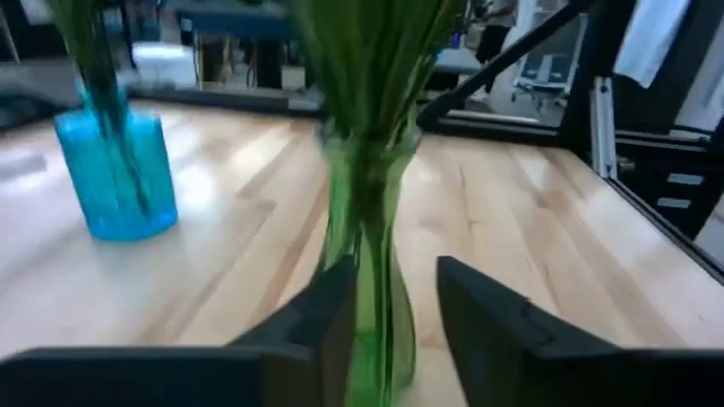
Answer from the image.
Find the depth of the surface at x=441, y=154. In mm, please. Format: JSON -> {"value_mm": 494}
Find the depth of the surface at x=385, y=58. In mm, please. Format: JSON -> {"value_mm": 85}
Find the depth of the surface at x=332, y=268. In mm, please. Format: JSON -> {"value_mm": 95}
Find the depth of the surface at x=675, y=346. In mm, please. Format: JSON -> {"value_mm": 219}
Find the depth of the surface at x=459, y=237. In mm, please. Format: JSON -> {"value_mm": 310}
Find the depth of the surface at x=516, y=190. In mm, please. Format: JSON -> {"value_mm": 409}
